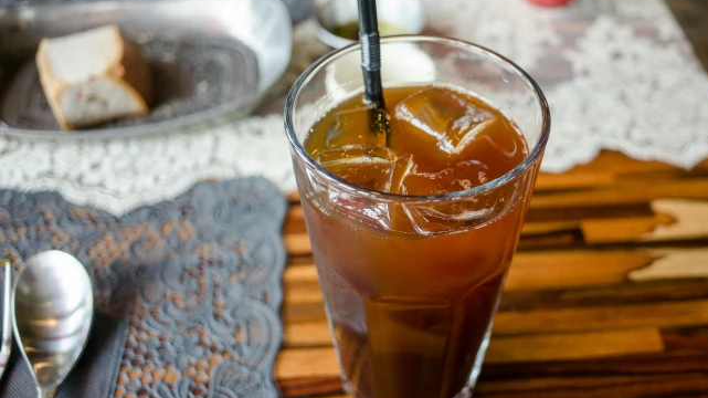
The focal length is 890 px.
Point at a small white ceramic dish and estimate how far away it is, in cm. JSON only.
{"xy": [390, 71], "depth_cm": 37.4}
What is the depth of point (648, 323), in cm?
38.8
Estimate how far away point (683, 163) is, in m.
0.461
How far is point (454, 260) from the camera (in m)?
0.311
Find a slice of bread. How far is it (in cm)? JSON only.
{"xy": [94, 76], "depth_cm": 45.0}
